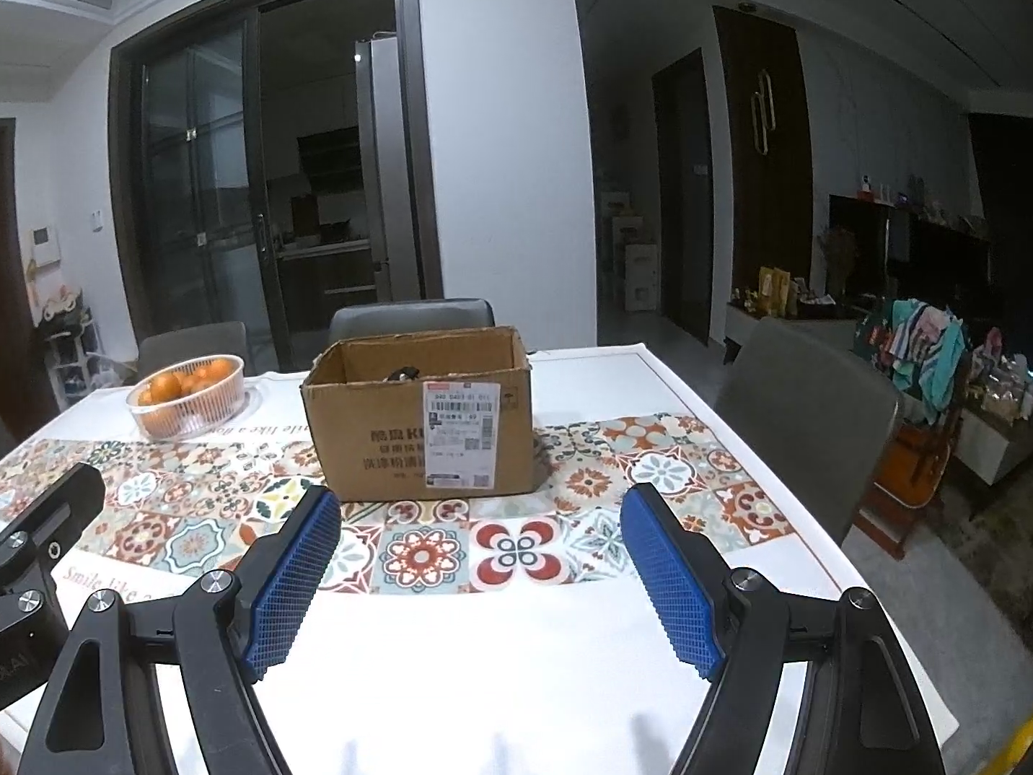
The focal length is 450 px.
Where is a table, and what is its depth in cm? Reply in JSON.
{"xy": [509, 679], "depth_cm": 26.6}
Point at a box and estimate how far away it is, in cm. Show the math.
Pixel: (418, 410)
Opposite edges: (309, 429), (532, 402)
Span in pixels = √((532 - 309)² + (429 - 402)²) = 225 px
Real span ≈ 23.0 cm
Depth = focal length · real span / span in pixels = 450 · 23.0 / 225 = 46.0 cm
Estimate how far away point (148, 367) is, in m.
0.900
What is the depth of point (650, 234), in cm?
353.9
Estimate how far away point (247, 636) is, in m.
0.062
